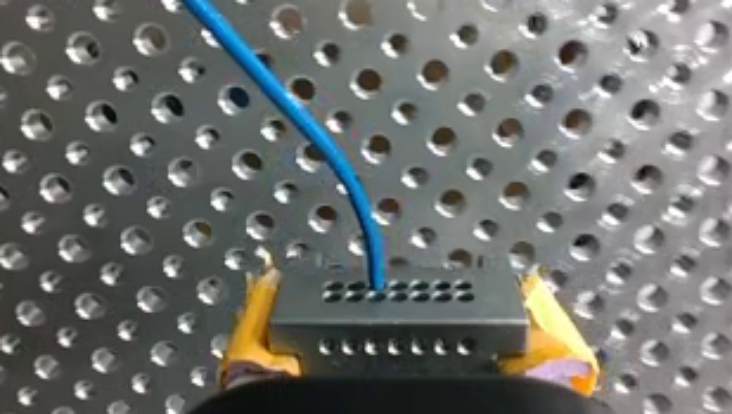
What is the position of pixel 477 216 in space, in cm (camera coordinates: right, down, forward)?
(3.5, 0.3, 22.3)

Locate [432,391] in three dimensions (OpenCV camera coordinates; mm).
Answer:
(8, 22, 86)

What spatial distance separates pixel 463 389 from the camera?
8.6cm

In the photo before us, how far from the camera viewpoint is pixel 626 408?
0.24 meters

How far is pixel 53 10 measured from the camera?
0.21 m

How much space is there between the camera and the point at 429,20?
205 mm

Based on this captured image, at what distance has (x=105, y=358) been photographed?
0.24m

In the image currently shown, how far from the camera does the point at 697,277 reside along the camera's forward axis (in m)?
0.23

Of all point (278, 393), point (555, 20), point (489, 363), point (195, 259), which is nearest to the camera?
point (278, 393)

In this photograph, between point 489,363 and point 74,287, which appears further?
point 74,287

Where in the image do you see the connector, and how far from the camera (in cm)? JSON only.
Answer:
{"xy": [399, 308], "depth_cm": 12.0}

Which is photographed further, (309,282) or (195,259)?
(195,259)

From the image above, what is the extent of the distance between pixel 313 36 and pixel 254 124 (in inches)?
1.26

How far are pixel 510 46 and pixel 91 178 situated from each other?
5.25 inches

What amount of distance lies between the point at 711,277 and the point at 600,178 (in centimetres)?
5.2

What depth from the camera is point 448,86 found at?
0.21 meters

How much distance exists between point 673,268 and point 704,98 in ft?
0.18

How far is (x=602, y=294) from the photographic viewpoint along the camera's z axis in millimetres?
230

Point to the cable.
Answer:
(238, 48)
